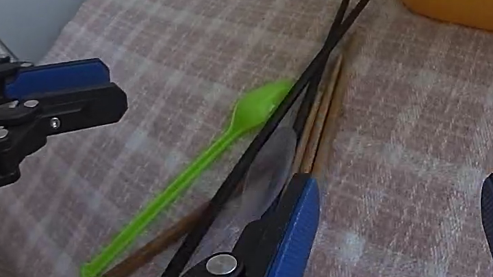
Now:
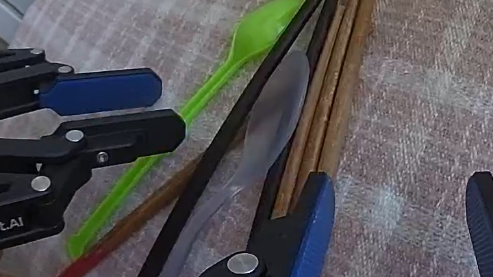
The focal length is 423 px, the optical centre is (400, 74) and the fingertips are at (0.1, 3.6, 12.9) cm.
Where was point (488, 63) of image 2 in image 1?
[431, 139]
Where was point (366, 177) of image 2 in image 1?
[337, 223]
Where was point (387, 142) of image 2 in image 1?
[353, 197]
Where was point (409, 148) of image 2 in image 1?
[369, 201]
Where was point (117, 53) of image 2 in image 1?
[130, 116]
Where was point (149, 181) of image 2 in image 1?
[160, 222]
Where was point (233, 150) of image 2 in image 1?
[233, 200]
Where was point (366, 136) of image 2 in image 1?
[337, 193]
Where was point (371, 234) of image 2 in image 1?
[340, 265]
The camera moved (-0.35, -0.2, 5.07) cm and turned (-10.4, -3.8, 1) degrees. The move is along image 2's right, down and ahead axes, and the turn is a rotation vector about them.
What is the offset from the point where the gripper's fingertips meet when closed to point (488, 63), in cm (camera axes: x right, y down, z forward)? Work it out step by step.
Same point in image 1: (431, 139)
Lens distortion: small
Without the rotation = (431, 139) rotated by (10.4, 3.8, -1) degrees = (459, 61)
Shift in x = 459 - 488 = -29 px
Pixels from centre = 459 - 400 = 59 px
Depth = (focal length * move right - pixels from centre * move ahead) / shift = (423 * (-0.35) - 59 * 5.07) / (-29) = (-148.05 - 299.13) / (-29) = -447.18 / (-29) = 15.4 cm
Right of the camera = (x - centre x) * depth / focal length = (488 - 400) * 15.4 / 423 = 3.2 cm
Down from the camera = (y - centre y) * depth / focal length = (63 - 74) * 15.4 / 423 = -0.4 cm
Offset = (right, down, depth) - fingertips = (3.2, -0.4, 15.4) - (0.1, 3.6, 12.9) = (3.1, -4.0, 2.5) cm
Between the fingers? no
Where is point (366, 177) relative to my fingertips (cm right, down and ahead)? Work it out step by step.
Same point in image 1: (337, 223)
Lens distortion: too large to triangulate
Depth ~ 14.6 cm
Right of the camera = (x - centre x) * depth / focal length = (366 - 400) * 14.6 / 423 = -1.2 cm
Down from the camera = (y - centre y) * depth / focal length = (177 - 74) * 14.6 / 423 = 3.6 cm
Offset = (right, down, depth) - fingertips = (-1.2, 3.6, 14.6) - (0.1, 3.6, 12.9) = (-1.3, 0.0, 1.7) cm
Between the fingers? no
